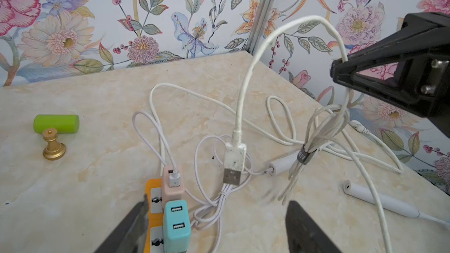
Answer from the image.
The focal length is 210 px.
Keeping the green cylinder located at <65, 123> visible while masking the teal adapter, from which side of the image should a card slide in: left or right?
Right
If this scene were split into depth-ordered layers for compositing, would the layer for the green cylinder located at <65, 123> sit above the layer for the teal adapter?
No
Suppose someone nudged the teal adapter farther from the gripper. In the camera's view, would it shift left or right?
Left
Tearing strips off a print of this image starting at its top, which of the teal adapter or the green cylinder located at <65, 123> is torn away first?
The green cylinder
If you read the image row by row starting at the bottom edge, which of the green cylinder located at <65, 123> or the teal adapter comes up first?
The teal adapter
